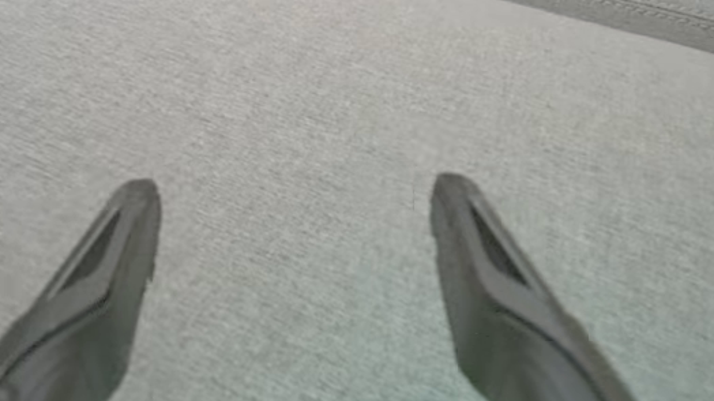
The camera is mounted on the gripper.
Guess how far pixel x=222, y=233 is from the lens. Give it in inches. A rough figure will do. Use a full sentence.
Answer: From where the picture was taken, pixel x=222, y=233 is about 6 in away.
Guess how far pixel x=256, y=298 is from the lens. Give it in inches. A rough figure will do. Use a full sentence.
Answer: From where the picture was taken, pixel x=256, y=298 is about 6 in away.
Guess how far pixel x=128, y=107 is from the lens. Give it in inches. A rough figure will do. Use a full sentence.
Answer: From where the picture was taken, pixel x=128, y=107 is about 8 in away.
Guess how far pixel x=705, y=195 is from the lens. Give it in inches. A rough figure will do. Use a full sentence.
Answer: From where the picture was taken, pixel x=705, y=195 is about 8 in away.
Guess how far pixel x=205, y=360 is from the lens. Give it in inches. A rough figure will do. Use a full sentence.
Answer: From where the picture was taken, pixel x=205, y=360 is about 5 in away.
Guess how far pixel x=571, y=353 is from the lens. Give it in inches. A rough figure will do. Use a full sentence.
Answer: From where the picture was taken, pixel x=571, y=353 is about 3 in away.
